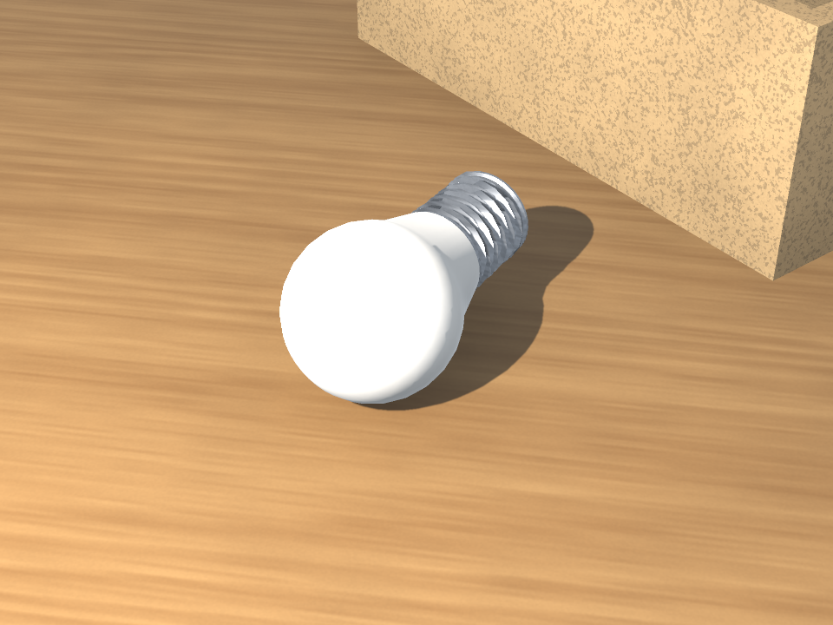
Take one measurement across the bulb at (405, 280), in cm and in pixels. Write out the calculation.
Physical span ≈ 3.8 cm
Opposite edges: (327, 231), (463, 316)
Span in pixels = √((463 - 327)² + (316 - 231)²) = 160 px
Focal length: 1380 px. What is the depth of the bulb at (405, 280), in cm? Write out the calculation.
Depth = focal length × physical span / span in pixels = 1380 × 3.8 / 160 = 32.8 cm
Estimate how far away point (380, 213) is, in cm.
40.9
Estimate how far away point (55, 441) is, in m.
0.326
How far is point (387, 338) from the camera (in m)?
0.310
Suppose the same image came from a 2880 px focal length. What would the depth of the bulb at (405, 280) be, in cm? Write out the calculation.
Depth = focal length × physical span / span in pixels = 2880 × 3.8 / 160 = 68.4 cm
